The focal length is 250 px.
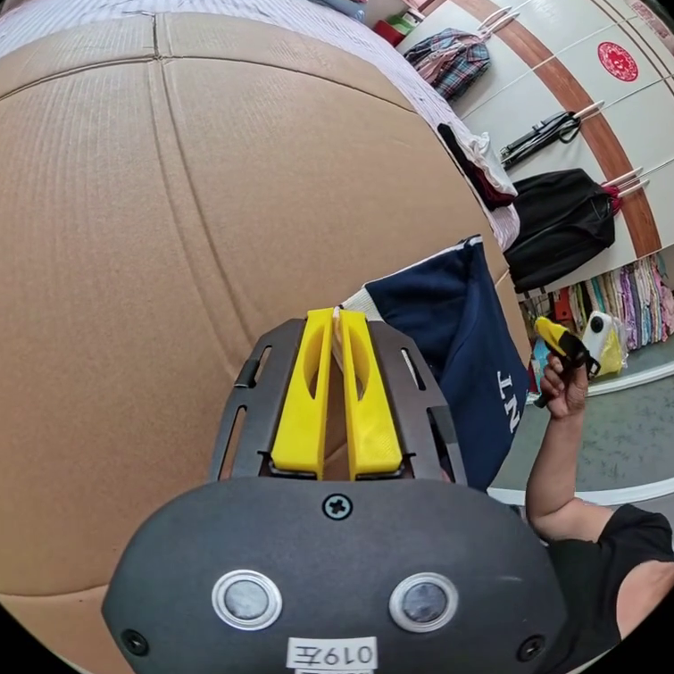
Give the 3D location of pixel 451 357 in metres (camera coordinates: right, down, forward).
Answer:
(0.134, 0.026, 0.278)

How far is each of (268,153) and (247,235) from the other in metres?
0.12

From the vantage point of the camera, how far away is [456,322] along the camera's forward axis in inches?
12.15

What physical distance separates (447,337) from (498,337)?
133mm

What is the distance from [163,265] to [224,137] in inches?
6.98

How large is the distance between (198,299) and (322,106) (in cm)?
41.5

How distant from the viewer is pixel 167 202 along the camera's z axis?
171mm

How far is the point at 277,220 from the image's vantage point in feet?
0.76

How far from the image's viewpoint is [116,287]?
0.468ft

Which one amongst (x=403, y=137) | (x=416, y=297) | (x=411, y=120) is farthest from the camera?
(x=411, y=120)

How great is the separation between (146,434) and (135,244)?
14.7 centimetres

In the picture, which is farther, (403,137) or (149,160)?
(403,137)

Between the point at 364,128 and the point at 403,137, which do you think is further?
the point at 403,137

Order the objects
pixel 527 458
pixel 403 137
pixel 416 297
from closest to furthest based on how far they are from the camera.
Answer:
pixel 416 297 < pixel 403 137 < pixel 527 458

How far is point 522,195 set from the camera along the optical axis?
1.44 metres

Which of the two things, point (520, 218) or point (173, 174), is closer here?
point (173, 174)

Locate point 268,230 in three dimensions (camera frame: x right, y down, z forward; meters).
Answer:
(-0.067, -0.103, 0.225)

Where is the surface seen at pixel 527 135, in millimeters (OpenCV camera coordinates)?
(1572, -1569, 1241)

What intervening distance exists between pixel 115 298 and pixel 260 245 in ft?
0.44

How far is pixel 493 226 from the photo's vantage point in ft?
2.40

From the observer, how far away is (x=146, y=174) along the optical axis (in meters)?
0.16

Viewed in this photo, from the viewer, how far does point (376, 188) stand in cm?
34.3

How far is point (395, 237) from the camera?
0.34 m
